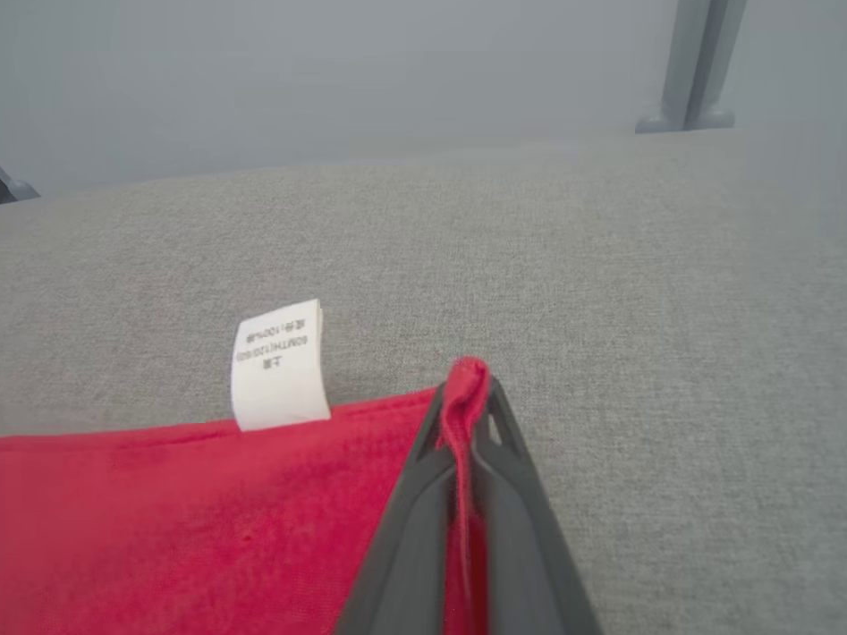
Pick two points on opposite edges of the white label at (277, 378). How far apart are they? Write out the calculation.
Real span ≈ 3.1 cm
Edge pixels: (272, 311), (282, 424)
Apparent span = √((282 - 272)² + (424 - 311)²) = 113 px
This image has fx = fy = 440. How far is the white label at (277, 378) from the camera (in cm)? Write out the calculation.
Depth = focal length · real span / apparent span = 440 · 3.1 / 113 = 12.1 cm
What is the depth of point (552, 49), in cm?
47.1
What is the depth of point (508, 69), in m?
0.490
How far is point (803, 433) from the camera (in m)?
0.129
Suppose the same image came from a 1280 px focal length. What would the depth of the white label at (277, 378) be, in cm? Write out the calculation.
Depth = focal length · real span / apparent span = 1280 · 3.1 / 113 = 35.1 cm
